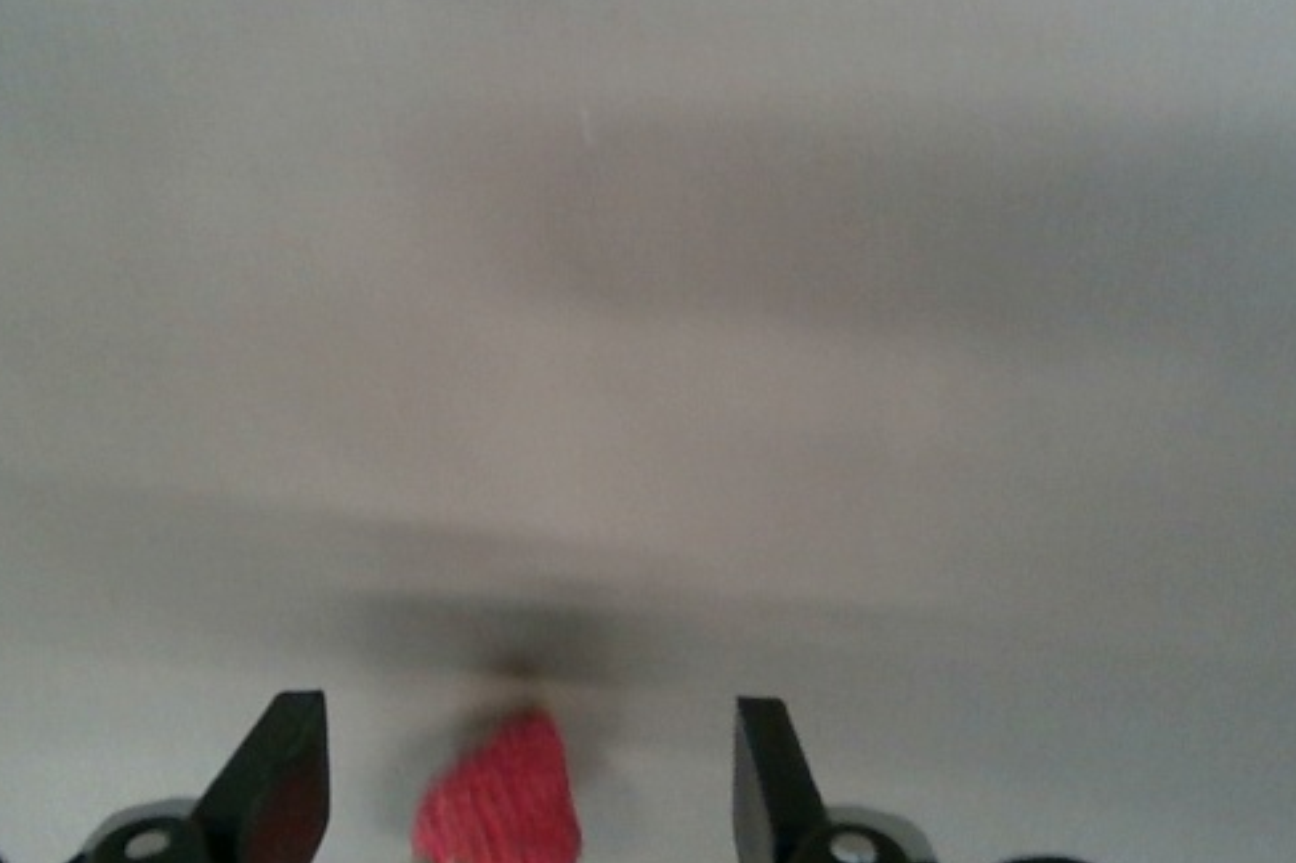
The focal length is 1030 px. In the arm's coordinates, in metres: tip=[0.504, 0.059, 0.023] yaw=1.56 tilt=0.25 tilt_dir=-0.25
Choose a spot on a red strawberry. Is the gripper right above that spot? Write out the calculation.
Red strawberry: pixel (495, 824)
Where the gripper would land: (552, 643)
Gap right in the picture ≈ -0.010 m
Gap up in the picture ≈ -0.026 m
Picture right, in the arm's axes = (cos(yaw), sin(yaw)) = (cos(1.56), sin(1.56)) = (0.011, 1.000)
Picture up, in the arm's axes = (-sin(yaw), cos(yaw)) = (-1.000, 0.011)
Move = gap right × picture right + gap up × picture up = -0.010 × (0.011, 1.000) + (-0.026) × (-1.000, 0.011) = (0.026, -0.010) m
New position = tip + move = (0.504, 0.059) + (0.026, -0.010) = (0.530, 0.049) m
Length of the move = √(0.026² + (-0.010)²) = 0.028 m
Lined up (within 0.02 m)? 0.028 ≥ 0.02, so no
